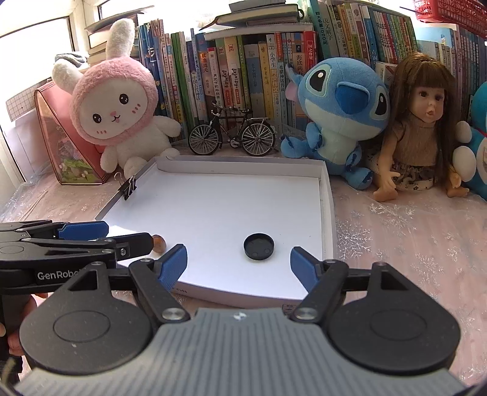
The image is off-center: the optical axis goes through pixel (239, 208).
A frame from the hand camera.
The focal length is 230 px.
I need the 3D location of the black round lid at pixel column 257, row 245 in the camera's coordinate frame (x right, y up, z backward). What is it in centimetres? 2.0, -5.8, -25.1
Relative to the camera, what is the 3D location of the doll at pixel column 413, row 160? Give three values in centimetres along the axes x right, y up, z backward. 28.2, 5.5, -28.9
